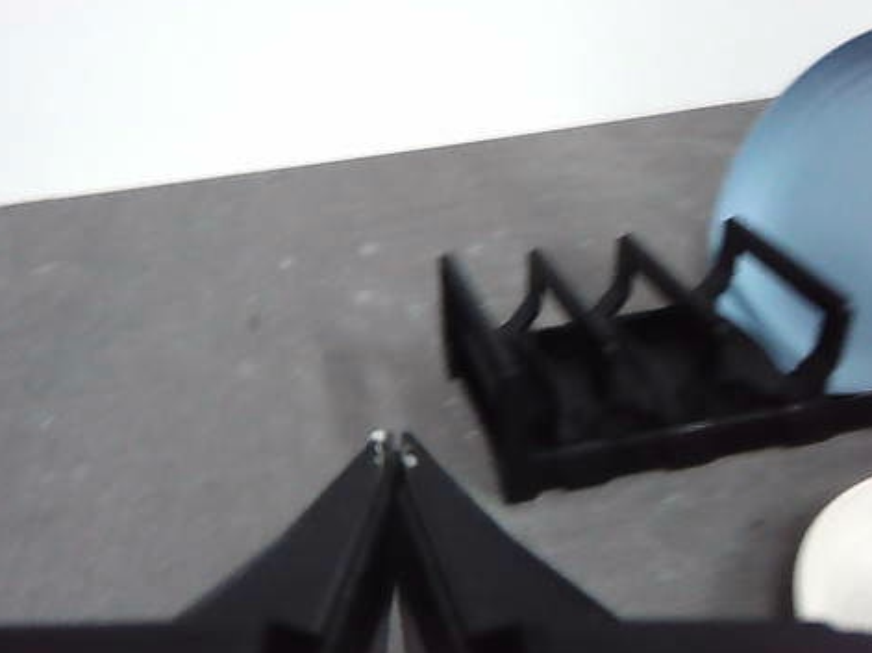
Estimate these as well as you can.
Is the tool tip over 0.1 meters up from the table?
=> yep
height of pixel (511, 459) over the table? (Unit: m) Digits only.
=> 0.026
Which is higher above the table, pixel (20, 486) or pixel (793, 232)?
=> pixel (793, 232)
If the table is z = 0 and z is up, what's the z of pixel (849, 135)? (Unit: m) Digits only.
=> 0.114
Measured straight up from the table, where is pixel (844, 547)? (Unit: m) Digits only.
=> 0.017
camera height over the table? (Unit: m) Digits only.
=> 0.294
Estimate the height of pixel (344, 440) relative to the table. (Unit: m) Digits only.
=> 0.000
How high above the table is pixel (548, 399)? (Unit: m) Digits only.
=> 0.022
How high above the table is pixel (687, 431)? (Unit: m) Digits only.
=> 0.020
